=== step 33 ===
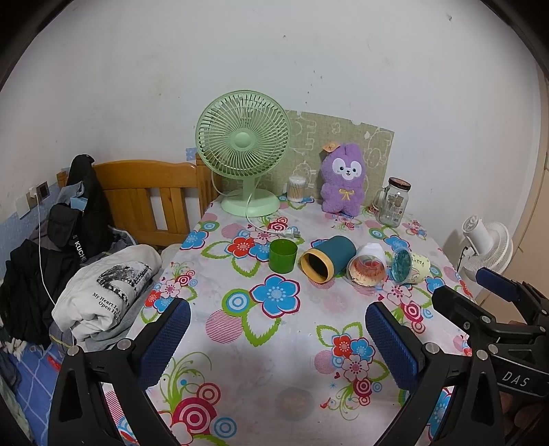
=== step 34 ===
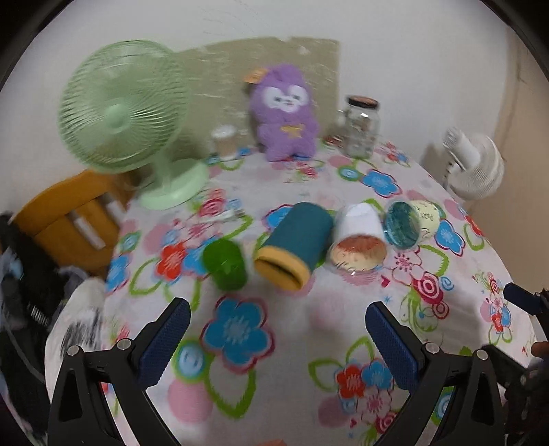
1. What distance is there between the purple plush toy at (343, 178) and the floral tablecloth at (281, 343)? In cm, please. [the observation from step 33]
47.8cm
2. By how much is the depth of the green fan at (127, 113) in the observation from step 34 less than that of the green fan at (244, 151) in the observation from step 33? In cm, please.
24.0cm
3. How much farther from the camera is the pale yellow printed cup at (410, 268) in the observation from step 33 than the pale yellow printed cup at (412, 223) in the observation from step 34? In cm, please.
9.7cm
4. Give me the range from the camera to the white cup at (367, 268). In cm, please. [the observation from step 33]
38.3cm
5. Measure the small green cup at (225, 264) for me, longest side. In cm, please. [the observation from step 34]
6.7cm
